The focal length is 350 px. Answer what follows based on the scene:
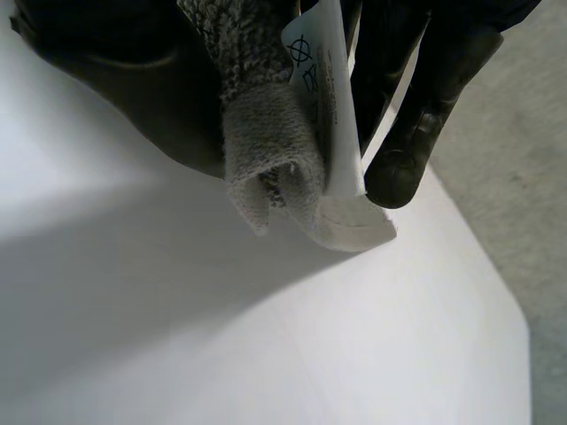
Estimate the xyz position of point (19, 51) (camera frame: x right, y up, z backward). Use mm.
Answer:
(-144, 87, -190)

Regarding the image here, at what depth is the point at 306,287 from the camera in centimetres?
25.4

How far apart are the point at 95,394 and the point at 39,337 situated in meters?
0.031

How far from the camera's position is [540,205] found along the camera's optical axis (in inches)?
23.10

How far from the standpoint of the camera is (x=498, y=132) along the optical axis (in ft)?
1.950

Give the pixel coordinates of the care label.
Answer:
[332, 116]

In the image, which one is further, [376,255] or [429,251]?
[429,251]

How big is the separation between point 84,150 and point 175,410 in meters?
0.139

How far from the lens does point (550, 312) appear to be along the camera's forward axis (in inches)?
24.30

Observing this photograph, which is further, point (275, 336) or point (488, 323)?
point (488, 323)

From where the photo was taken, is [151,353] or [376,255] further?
[376,255]

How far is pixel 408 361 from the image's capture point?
0.989 feet

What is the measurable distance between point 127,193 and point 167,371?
0.312ft

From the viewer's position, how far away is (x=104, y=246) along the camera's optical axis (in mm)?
169

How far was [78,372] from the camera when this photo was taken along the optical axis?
138mm

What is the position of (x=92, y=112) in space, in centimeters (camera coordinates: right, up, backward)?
(-11.0, 5.7, -20.2)

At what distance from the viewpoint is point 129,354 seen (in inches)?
6.05

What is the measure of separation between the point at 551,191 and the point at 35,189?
69.8 cm
